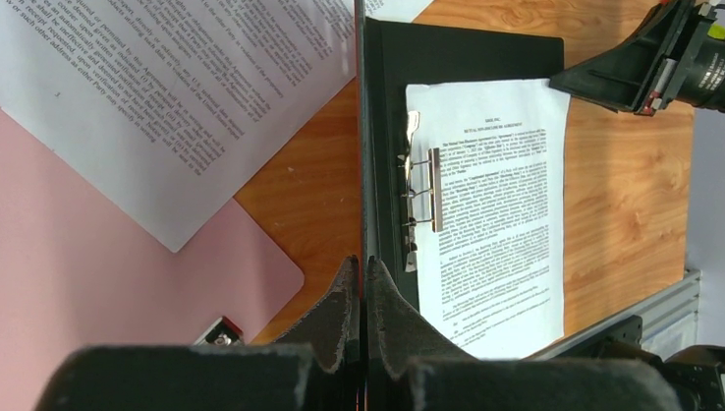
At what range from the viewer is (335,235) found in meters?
0.327

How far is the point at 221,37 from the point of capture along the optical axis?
271mm

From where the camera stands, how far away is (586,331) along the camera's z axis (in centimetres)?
53.0

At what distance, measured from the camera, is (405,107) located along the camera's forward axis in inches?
13.71

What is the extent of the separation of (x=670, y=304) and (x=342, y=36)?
0.666m

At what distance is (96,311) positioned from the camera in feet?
0.813

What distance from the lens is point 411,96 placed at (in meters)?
0.349

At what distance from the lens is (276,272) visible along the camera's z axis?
304 millimetres

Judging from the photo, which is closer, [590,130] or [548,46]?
[548,46]

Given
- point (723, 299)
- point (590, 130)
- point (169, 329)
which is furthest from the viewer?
point (723, 299)

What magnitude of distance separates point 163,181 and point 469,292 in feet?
0.938

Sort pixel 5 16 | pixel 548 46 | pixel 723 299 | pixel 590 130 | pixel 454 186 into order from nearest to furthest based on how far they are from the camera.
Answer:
pixel 5 16 → pixel 454 186 → pixel 548 46 → pixel 590 130 → pixel 723 299

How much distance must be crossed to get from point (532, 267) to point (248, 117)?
0.336 metres

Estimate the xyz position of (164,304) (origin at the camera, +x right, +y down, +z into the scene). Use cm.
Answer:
(-12.5, 6.3, 26.7)

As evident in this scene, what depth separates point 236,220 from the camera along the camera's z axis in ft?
0.938

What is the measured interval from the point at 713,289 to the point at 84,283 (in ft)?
2.890

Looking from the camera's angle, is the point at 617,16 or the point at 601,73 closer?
the point at 601,73

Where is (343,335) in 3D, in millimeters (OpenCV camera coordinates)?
(-4, 25, 82)

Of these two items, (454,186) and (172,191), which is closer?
(172,191)

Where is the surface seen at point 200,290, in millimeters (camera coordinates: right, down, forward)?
(-106, 56, 278)

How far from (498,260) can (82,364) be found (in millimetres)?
425

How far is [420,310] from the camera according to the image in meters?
0.378

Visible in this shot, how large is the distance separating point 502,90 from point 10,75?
1.202 feet
